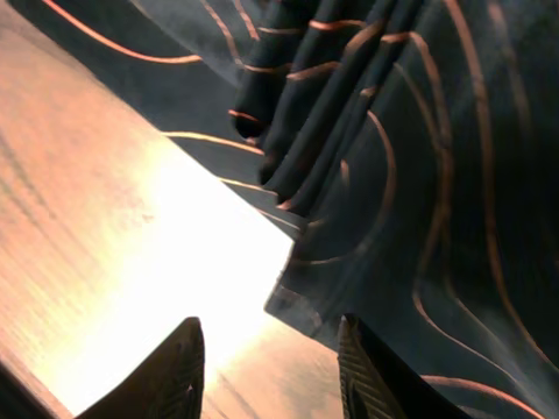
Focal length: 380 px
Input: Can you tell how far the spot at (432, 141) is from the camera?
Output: 8.6 centimeters.
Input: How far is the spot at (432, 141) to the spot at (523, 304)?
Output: 4.7 centimeters.
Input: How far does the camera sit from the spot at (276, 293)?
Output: 11.8 centimeters.
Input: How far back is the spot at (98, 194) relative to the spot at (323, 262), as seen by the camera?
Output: 4.6 centimeters.
